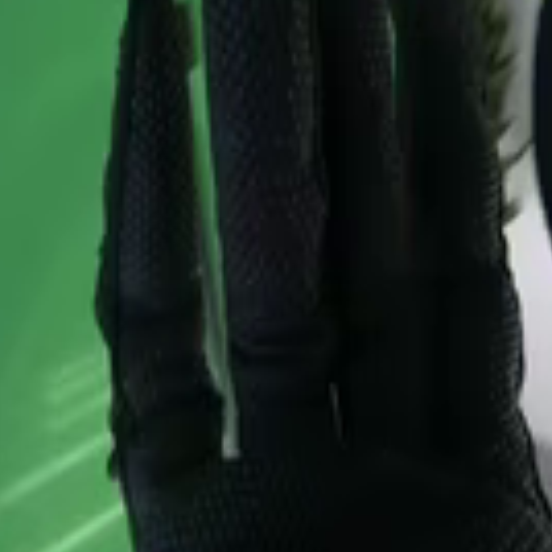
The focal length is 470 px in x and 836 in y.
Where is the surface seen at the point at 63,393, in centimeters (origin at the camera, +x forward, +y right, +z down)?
(112.1, -47.6, 14.9)

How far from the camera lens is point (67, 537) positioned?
1.138 m

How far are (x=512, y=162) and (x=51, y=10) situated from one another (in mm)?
2526

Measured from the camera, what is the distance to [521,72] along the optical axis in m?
2.538

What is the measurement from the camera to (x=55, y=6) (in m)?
1.091

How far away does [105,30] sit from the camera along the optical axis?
1.110 meters

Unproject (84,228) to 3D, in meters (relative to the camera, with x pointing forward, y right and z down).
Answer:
(1.115, -0.432, -0.062)

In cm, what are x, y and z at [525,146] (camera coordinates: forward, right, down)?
(261.0, 148.8, -43.5)

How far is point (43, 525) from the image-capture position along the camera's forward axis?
44.20 inches

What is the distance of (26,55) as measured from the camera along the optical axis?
107.7cm

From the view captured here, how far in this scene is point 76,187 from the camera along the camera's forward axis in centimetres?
110.7

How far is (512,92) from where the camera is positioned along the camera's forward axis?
2.600m

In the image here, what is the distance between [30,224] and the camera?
3.572ft
